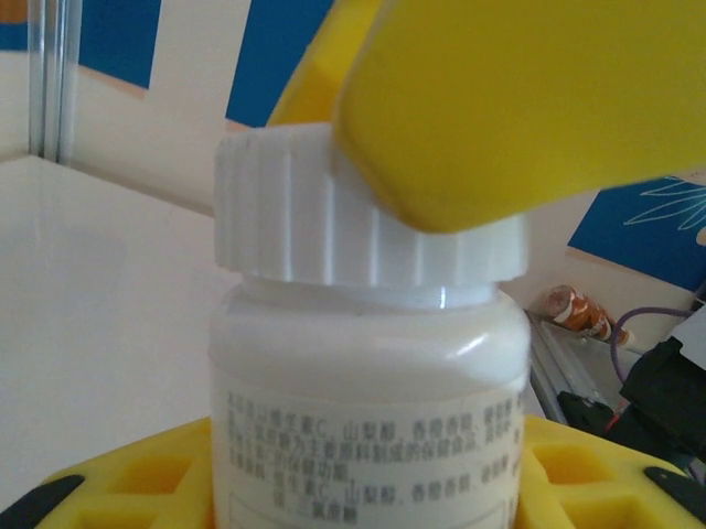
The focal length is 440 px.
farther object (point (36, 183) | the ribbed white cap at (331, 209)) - point (36, 183)
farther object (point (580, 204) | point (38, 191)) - point (580, 204)
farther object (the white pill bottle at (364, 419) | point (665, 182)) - point (665, 182)
